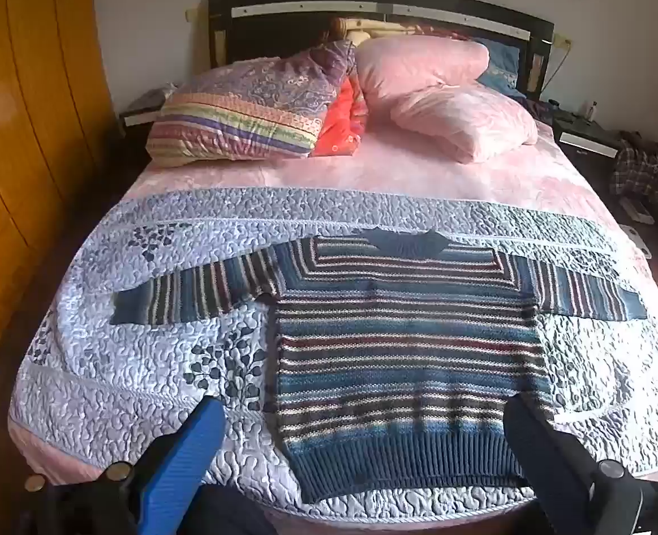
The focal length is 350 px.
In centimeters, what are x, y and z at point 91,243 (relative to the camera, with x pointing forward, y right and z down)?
(88.0, -72.7, -9.0)

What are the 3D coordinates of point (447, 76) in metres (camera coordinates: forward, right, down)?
(1.145, 0.432, -0.749)

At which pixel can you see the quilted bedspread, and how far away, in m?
[98, 366], 0.586 m

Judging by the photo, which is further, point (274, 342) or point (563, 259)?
point (563, 259)

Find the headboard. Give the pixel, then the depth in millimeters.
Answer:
[381,9], 1480 millimeters

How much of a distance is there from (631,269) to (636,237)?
133.2 centimetres

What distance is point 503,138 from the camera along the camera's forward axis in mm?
1071

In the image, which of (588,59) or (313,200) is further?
(588,59)

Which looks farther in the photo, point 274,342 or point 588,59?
point 588,59

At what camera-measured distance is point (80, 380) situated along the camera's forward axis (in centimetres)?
56.0

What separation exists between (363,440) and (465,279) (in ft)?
1.36

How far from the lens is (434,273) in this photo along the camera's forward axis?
0.73 m

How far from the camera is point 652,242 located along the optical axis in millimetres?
1557

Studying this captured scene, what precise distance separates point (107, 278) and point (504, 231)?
1.05 m

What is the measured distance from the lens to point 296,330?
0.64m

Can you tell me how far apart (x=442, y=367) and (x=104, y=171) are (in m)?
2.43

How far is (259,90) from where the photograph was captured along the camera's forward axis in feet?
3.17

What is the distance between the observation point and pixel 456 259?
2.512ft

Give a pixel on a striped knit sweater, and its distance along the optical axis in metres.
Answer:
[404,349], 0.610 metres

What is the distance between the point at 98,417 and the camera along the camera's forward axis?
51.0 centimetres
